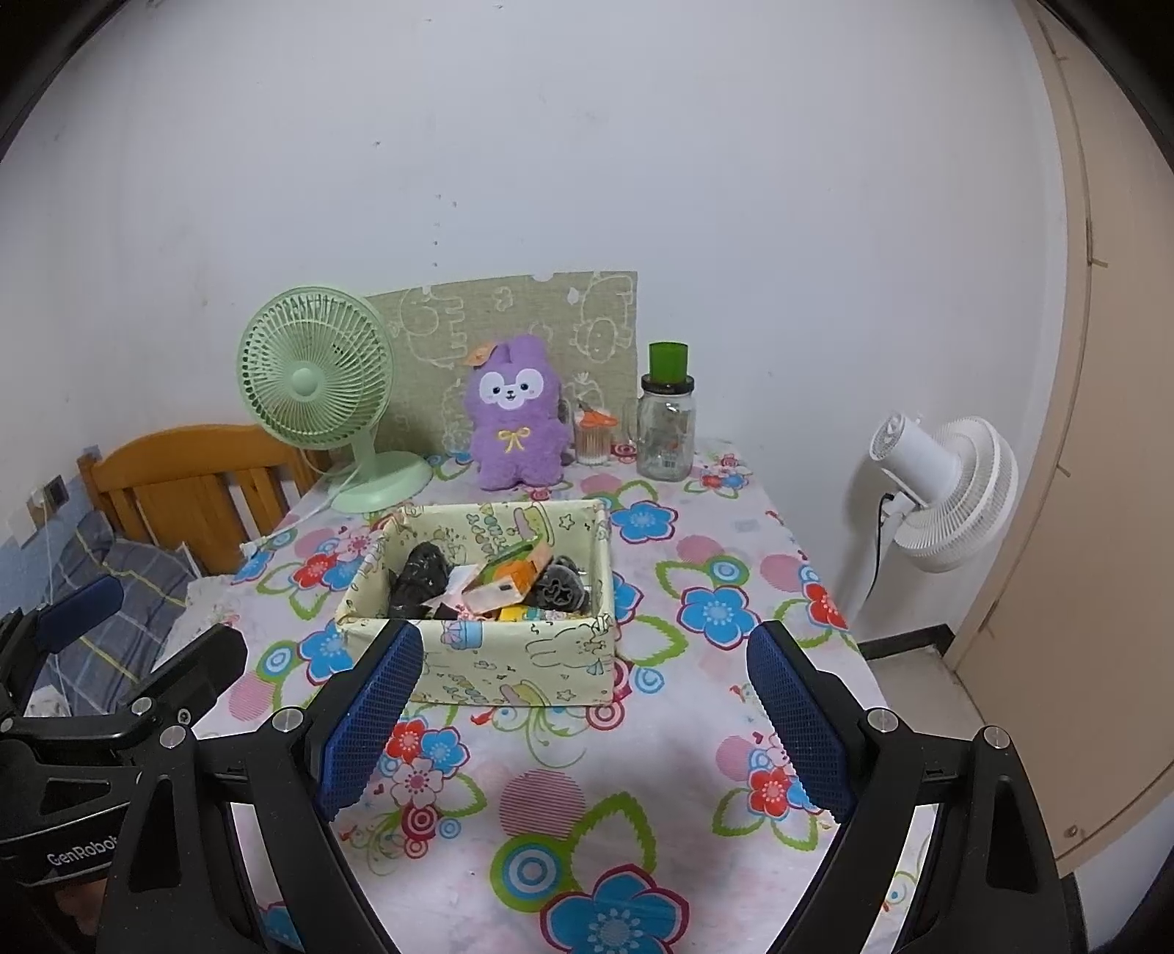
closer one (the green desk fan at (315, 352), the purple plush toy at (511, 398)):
The green desk fan
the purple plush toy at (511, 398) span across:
12.4 cm
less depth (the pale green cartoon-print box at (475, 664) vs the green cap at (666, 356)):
The pale green cartoon-print box
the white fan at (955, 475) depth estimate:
55.7 cm
